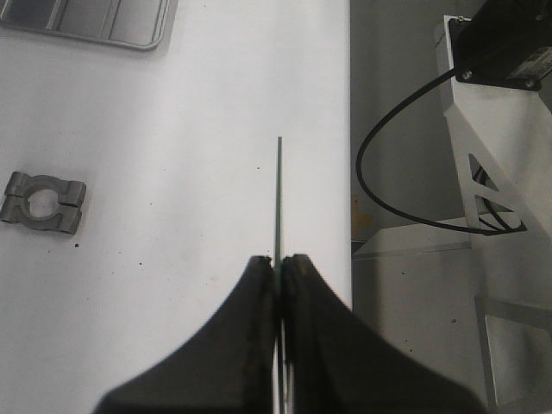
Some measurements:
Question: Which object lies further away from the lens, the spot at pixel (27,65) or the spot at pixel (383,58)?
Answer: the spot at pixel (383,58)

Question: What's the z-distance of the spot at pixel (141,180) from the camera? (in centimetres)
Answer: 34.3 cm

Question: I'd like the distance from the camera to the spot at pixel (163,182). (in centimetres)
Answer: 34.5 cm

Question: What's the depth to the spot at pixel (486,185)? (in centimetres)
Answer: 50.1 cm

Question: Depth ordering question: the spot at pixel (490,356) in front of the spot at pixel (125,114) relative to the camera? Return a boolean.
Answer: false

